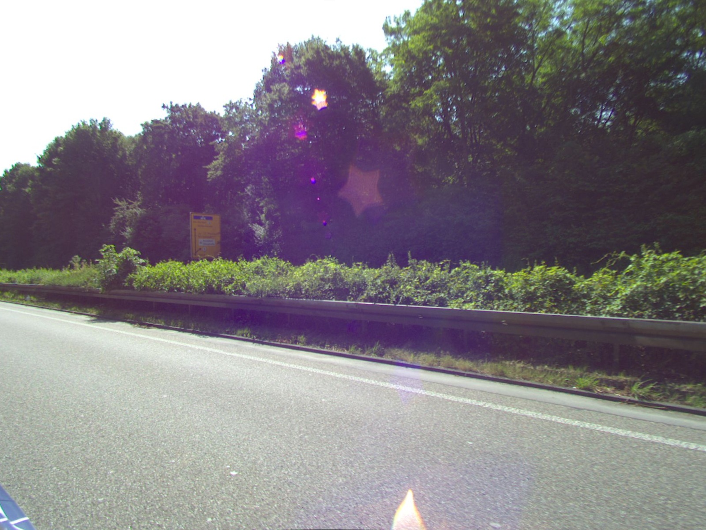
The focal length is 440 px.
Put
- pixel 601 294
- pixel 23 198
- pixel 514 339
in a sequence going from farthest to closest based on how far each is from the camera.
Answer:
pixel 23 198 > pixel 514 339 > pixel 601 294

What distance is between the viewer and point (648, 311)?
5497mm

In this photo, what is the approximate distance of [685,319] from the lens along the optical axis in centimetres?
524

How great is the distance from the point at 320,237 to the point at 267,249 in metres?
7.81

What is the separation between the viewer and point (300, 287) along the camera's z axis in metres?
9.19

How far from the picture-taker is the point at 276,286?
31.3 ft

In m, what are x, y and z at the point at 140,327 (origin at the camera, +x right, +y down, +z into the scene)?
(-5.68, 1.62, 11.50)

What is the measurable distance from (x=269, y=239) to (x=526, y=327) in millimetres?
33273

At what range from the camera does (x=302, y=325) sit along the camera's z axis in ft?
30.7

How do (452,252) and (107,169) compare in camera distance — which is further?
(107,169)

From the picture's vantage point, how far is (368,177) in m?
29.1

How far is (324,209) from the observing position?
35.4m

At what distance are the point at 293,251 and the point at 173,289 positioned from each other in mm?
22973

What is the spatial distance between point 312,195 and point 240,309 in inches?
1054

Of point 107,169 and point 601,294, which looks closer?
point 601,294

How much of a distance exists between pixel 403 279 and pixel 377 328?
1.07 m

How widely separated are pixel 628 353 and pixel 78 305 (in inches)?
687

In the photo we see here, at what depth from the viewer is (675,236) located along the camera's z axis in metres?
18.6

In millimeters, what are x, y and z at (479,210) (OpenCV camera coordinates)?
(7213, -3066, 25596)

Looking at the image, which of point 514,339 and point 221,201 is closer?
point 514,339

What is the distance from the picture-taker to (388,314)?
7464 mm

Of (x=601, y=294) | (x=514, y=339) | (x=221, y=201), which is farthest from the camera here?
(x=221, y=201)

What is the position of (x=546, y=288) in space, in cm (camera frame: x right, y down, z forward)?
(289, 35, 674)
